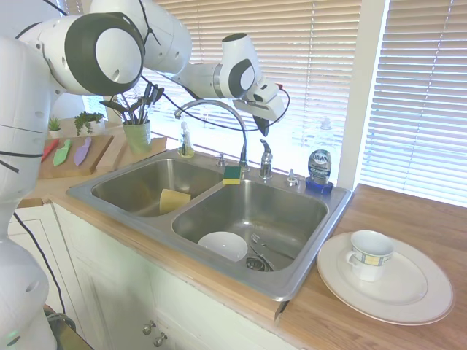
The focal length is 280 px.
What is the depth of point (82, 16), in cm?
35.9
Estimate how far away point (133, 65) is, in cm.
38.7
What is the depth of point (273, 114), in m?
0.817
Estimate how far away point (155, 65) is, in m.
0.520
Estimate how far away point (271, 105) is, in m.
0.797
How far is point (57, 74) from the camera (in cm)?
38.5
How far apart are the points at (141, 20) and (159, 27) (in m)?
0.034
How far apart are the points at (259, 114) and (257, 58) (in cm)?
17.2
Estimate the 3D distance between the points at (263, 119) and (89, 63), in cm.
61.4
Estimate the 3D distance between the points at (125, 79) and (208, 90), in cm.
37.0
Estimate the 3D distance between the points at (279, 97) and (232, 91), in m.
0.168
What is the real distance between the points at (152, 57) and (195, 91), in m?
0.266
